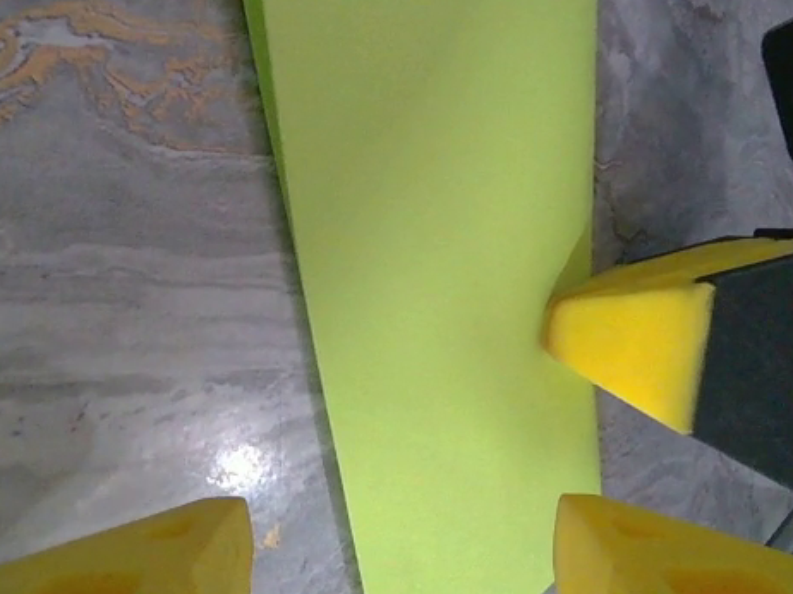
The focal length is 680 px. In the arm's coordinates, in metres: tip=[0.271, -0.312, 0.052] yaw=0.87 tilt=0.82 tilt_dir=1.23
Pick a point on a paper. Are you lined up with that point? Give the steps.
Paper: pixel (435, 177)
Going straight down, the gripper lands at: (253, 452)
Error right in the picture ~ 0.044 m
Error up in the picture ~ 0.047 m
Picture right, in the arm's axes = (cos(yaw), sin(yaw)) = (cos(0.87), sin(0.87)) = (0.645, 0.764)
Picture up, in the arm's axes = (-sin(yaw), cos(yaw)) = (-0.764, 0.645)
Move = error right * picture right + error up * picture up = 0.044 * (0.645, 0.764) + 0.047 * (-0.764, 0.645) = (-0.008, 0.064) m
Target = tip + move = (0.271, -0.312) + (-0.008, 0.064) = (0.263, -0.248) m
Distance to move = sqrt((-0.008)**2 + 0.064**2) = 0.064 m
Lined up (within 0.02 m)? 0.064 >= 0.02, so no
